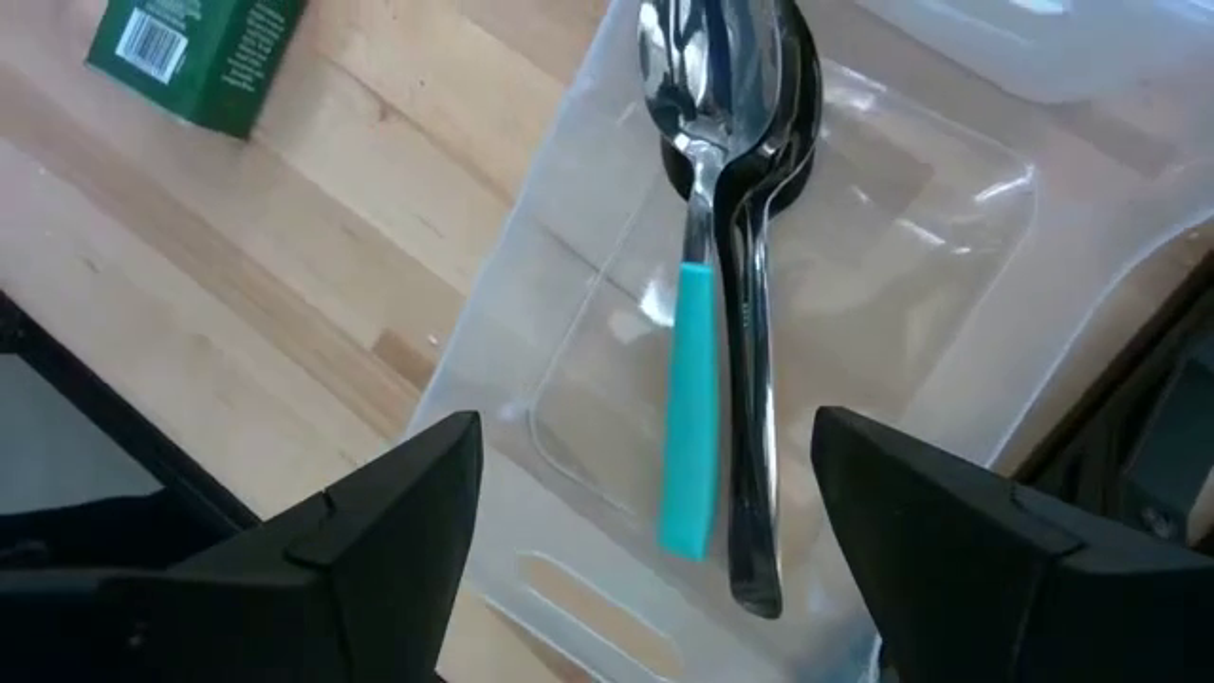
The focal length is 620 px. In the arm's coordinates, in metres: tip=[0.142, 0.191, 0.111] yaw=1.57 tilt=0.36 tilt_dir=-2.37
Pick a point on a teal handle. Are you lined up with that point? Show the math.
Teal handle: pixel (689, 465)
Where the gripper would land: (710, 372)
Offset right in the picture ≈ -0.007 m
Offset up in the picture ≈ -0.034 m
Picture right, in the arm's axes = (cos(yaw), sin(yaw)) = (cos(1.57), sin(1.57)) = (0.001, 1.000)
Picture up, in the arm's axes = (-sin(yaw), cos(yaw)) = (-1.000, 0.001)
Move = offset right · picture right + offset up · picture up = -0.007 · (0.001, 1.000) + (-0.034) · (-1.000, 0.001) = (0.034, -0.007) m
Goal = tip + move = (0.142, 0.191) + (0.034, -0.007) = (0.176, 0.184) m
Length of the move = √(0.034² + (-0.007)²) = 0.035 m
Lined up (within 0.02 m)? 0.035 ≥ 0.02, so no
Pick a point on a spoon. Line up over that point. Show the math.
Spoon: pixel (710, 38)
Where the gripper would land: (710, 372)
Offset right in the picture ≈ 0.001 m
Offset up in the picture ≈ 0.089 m
Picture right, in the arm's axes = (cos(yaw), sin(yaw)) = (cos(1.57), sin(1.57)) = (0.001, 1.000)
Picture up, in the arm's axes = (-sin(yaw), cos(yaw)) = (-1.000, 0.001)
Move = offset right · picture right + offset up · picture up = 0.001 · (0.001, 1.000) + 0.089 · (-1.000, 0.001) = (-0.089, 0.001) m
Goal = tip + move = (0.142, 0.191) + (-0.089, 0.001) = (0.053, 0.192) m
Length of the move = √((-0.089)² + 0.001²) = 0.089 m
Lined up before moving (within 0.02 m)? 0.089 ≥ 0.02, so no
